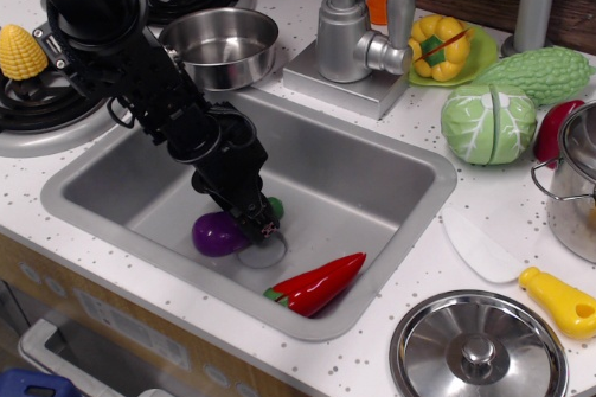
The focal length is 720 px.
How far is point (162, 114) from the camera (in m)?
0.463
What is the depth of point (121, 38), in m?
0.364
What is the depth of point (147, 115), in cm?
48.0
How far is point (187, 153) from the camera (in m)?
0.485
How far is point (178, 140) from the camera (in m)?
0.475
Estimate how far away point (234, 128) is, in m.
0.493
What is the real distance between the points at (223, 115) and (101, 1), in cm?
17.0
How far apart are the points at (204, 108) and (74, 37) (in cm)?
13.0
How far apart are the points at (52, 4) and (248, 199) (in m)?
0.203
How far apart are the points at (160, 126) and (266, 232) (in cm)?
10.7
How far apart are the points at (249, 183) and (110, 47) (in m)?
0.170
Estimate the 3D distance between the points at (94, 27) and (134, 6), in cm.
2.3
